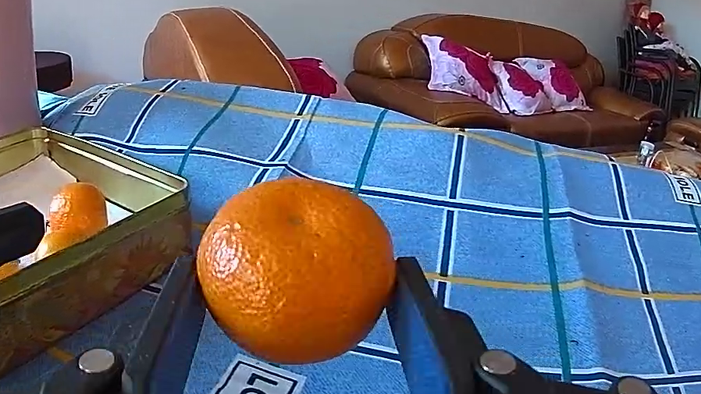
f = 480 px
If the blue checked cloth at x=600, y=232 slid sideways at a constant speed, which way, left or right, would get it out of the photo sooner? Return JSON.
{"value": "right"}
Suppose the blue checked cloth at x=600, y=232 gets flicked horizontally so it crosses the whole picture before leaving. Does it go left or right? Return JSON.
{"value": "left"}
